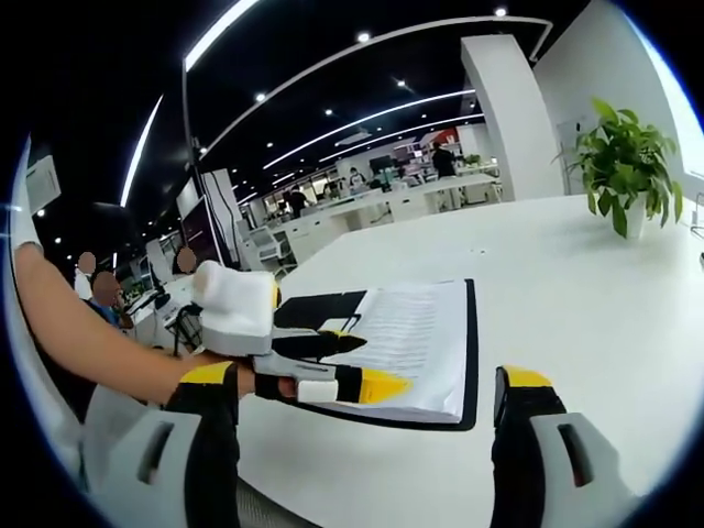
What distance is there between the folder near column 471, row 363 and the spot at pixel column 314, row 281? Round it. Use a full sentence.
Taking depth into account, the folder near column 471, row 363 and the spot at pixel column 314, row 281 are 57 cm apart.
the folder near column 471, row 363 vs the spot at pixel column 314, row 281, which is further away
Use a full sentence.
Comparing how far the folder near column 471, row 363 and the spot at pixel column 314, row 281 are from the camera, the farther is the spot at pixel column 314, row 281.
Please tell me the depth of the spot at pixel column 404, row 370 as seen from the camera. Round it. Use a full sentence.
From the look of it, the spot at pixel column 404, row 370 is 27 cm from the camera.
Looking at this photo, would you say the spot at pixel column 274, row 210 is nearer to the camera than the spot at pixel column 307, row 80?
no
